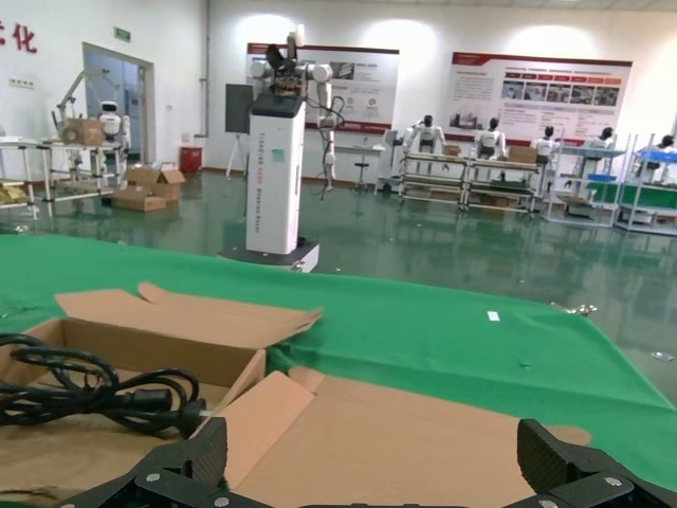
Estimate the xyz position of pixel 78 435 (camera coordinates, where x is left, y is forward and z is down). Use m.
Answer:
(0.241, 0.377, 0.165)

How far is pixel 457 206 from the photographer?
583.6cm

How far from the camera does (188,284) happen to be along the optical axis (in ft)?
2.440

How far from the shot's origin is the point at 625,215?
206.90 inches

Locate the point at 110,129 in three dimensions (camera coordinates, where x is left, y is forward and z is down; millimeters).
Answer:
(2694, 4807, -1485)

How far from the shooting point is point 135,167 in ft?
15.635

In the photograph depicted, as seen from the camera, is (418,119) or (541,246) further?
(418,119)

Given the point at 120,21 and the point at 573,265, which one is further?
the point at 120,21

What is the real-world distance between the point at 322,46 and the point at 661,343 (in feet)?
18.287

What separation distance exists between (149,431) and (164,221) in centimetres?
418.2

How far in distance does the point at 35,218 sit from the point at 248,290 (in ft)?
13.881

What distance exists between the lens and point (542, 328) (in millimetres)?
658

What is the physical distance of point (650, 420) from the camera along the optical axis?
45.3 centimetres

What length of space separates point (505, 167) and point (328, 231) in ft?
8.842

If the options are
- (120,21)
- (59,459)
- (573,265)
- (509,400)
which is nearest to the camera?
(59,459)

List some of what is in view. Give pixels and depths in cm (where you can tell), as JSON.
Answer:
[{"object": "cord", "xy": [101, 397]}, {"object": "brown lid", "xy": [444, 434], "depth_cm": 40.1}]

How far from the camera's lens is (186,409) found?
37.8 centimetres

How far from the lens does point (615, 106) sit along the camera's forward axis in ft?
18.289
